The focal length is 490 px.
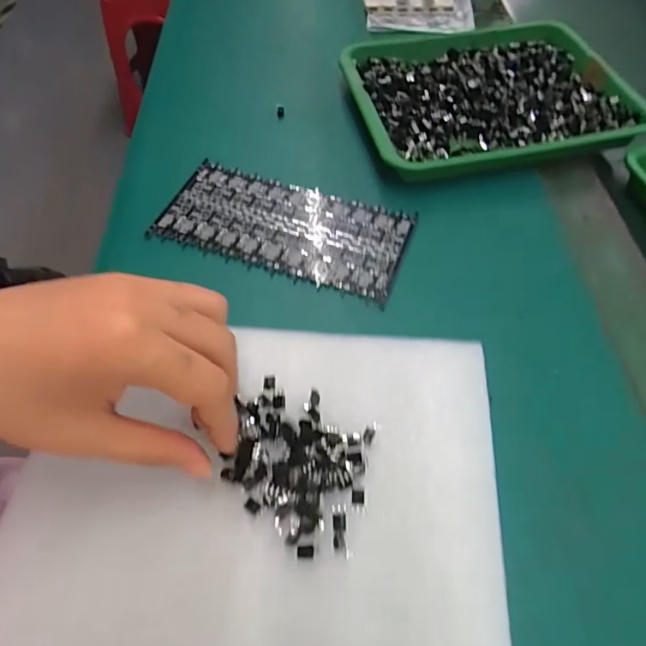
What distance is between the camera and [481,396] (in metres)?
0.25

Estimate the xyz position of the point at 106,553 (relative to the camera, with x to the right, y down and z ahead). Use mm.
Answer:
(-92, 97, 217)

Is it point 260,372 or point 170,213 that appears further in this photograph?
point 170,213

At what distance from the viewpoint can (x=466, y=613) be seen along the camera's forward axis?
0.20 meters

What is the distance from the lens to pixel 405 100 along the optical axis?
38.4 cm

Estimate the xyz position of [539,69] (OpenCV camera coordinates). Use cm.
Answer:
(18.9, -22.2, 41.6)

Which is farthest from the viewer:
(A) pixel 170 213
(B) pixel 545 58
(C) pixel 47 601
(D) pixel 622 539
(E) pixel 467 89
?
(B) pixel 545 58

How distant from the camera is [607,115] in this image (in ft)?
1.19

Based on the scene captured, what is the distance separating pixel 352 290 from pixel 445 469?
11.9 cm

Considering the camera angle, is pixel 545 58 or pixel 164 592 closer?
pixel 164 592

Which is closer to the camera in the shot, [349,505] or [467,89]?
[349,505]

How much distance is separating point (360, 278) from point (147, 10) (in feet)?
4.37

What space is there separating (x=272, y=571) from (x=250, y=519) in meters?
0.02

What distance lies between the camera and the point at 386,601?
0.678 feet

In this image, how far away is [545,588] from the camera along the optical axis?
23.0cm

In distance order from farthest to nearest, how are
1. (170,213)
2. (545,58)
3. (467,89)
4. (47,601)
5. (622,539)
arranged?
(545,58), (467,89), (170,213), (622,539), (47,601)

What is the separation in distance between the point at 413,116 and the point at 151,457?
12.15 inches

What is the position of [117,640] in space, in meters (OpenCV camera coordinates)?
(-0.080, 0.124, 0.203)

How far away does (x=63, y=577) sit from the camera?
0.21m

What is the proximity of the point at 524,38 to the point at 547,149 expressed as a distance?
0.16 meters

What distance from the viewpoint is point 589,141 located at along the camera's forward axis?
1.136 ft

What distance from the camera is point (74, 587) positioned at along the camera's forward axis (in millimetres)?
211

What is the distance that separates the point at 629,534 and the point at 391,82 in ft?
1.12
